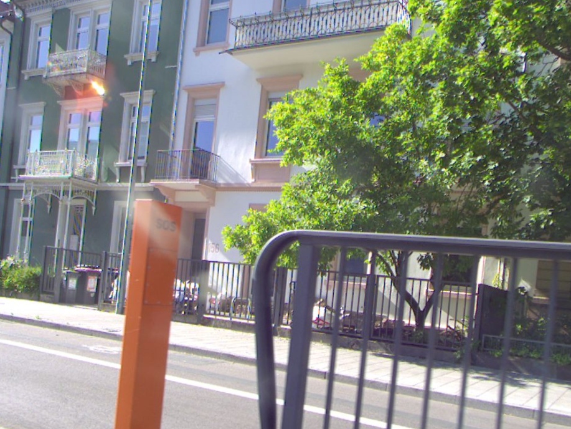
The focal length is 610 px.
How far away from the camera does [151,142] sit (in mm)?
22834

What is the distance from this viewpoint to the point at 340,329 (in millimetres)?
2422

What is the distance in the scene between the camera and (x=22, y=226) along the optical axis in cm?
2423

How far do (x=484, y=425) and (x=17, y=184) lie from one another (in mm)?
24380

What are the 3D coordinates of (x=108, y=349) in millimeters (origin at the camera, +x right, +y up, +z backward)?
(-2990, -2180, -10181)

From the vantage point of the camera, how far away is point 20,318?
1271cm

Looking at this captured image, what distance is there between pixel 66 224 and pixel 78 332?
14.3 metres

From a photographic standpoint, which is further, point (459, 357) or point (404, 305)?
point (459, 357)

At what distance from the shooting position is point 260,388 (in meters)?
7.88

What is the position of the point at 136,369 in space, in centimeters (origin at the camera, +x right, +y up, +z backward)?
(-210, -209, -845)

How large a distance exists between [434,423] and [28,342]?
685 cm

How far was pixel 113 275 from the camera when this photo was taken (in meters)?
19.4

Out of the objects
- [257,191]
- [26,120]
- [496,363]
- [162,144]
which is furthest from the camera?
[26,120]

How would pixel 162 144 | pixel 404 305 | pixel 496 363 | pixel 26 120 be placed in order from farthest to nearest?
pixel 26 120, pixel 162 144, pixel 496 363, pixel 404 305

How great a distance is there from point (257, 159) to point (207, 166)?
11.5 feet

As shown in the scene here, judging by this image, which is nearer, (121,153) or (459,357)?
(459,357)

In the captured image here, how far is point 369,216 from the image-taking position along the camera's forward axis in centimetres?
1203

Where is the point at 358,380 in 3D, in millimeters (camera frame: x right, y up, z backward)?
(1076, -2344, -8826)

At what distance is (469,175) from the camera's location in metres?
11.4

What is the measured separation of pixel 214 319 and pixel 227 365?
8.00m

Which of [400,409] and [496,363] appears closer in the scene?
[400,409]

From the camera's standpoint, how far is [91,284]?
18.6 meters

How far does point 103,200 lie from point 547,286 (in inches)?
640
